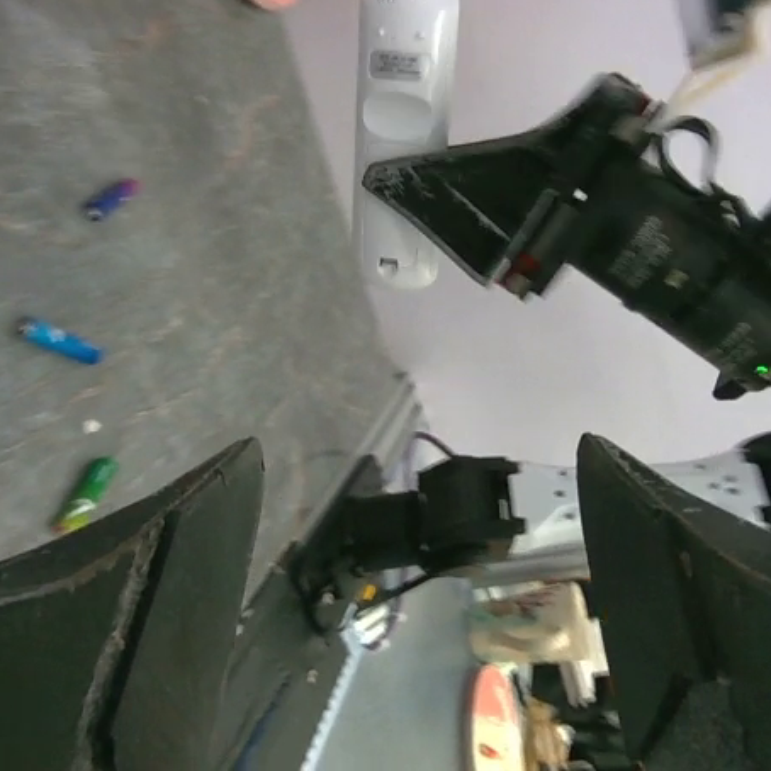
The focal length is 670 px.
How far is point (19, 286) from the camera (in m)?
0.306
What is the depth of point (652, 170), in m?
0.275
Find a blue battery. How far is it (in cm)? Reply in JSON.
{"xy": [34, 330], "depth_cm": 29.8}
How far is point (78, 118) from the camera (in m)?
0.367
